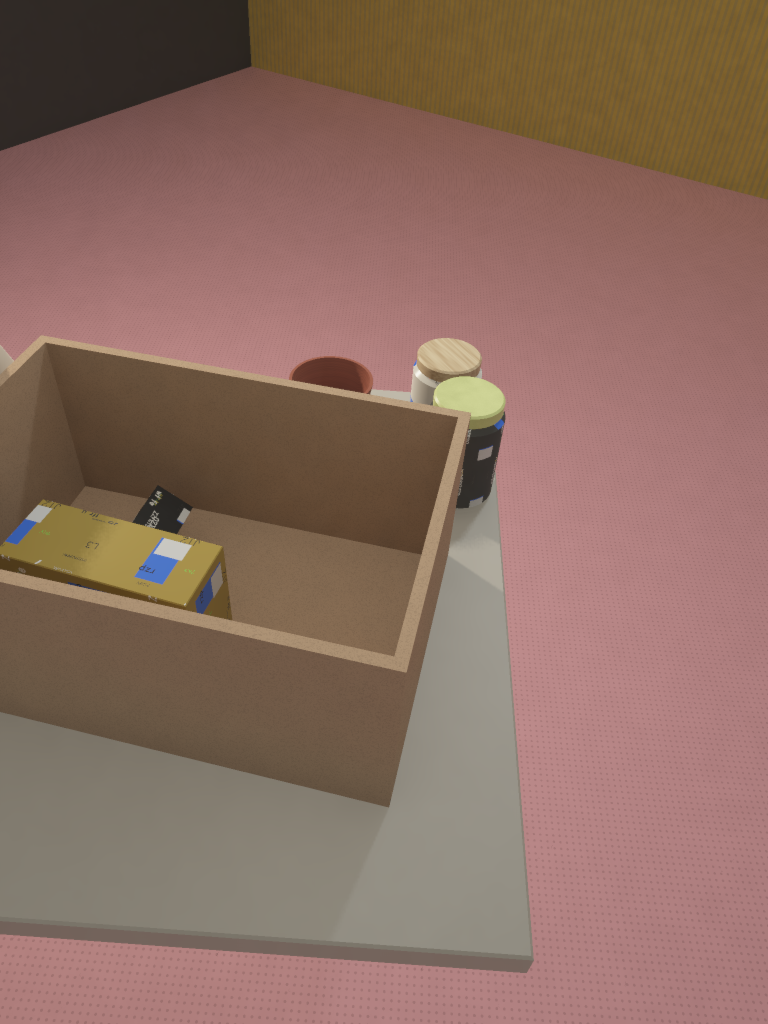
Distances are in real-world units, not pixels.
The straight-line distance between point (336, 641) and point (745, 38) is 3.566 m.
Point (336, 641) is at a depth of 0.675 m.
In camera coordinates, point (564, 198) has a depth of 3.373 m.
From point (217, 458) to point (158, 338) it is 1.840 m.
The estimated depth of point (429, 761) from the camera is 0.603 m.
Measured in 3D, the distance from point (239, 426) to point (429, 761) is 0.325 m.
